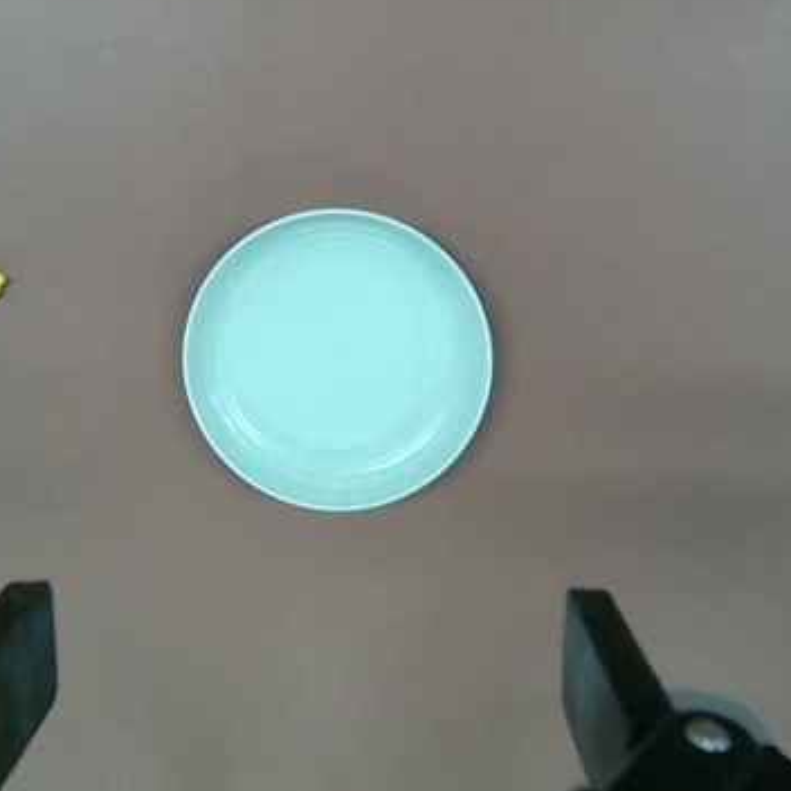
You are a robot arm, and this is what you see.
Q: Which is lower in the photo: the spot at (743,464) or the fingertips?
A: the fingertips
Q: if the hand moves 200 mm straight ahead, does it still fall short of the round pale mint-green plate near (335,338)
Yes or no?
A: yes
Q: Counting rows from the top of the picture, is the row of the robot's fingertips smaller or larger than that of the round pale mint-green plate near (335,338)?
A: larger
